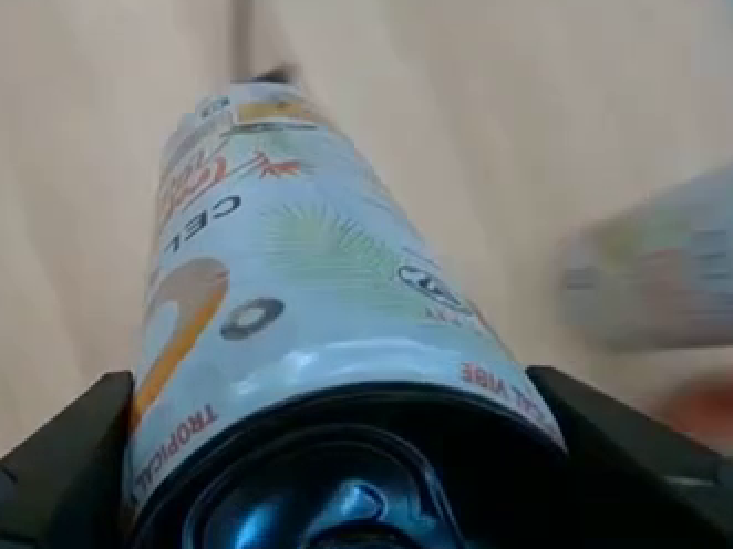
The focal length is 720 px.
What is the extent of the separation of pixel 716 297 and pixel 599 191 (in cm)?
10.2

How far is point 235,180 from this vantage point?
0.130 metres

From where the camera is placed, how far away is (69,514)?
0.218 ft

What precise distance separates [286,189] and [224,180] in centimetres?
1.7

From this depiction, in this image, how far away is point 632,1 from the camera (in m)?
0.345

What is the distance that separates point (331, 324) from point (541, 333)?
9.51 inches

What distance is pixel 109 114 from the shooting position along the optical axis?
1.441ft

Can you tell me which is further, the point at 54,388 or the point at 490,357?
the point at 54,388

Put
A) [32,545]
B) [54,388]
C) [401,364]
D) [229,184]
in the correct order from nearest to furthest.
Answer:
[32,545] < [401,364] < [229,184] < [54,388]

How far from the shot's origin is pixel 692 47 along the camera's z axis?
0.345 metres

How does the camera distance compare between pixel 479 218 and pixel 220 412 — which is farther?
pixel 479 218

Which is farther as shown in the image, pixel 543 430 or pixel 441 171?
pixel 441 171

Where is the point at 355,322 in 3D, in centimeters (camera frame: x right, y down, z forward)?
(-0.2, 0.6, 8.4)

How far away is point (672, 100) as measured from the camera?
1.114ft

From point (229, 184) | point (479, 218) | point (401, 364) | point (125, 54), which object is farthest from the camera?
point (125, 54)

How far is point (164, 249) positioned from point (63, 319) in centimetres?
32.6

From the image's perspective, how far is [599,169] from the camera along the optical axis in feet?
1.077

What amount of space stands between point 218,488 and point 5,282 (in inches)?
15.40

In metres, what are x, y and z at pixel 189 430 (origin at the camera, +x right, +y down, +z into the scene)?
(-0.019, 0.017, 0.075)

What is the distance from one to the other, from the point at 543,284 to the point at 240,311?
0.243 metres

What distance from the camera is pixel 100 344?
41.6 cm

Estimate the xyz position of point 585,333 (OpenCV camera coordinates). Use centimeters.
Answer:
(8.9, 2.5, 31.4)

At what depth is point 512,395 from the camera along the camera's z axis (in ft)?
0.275
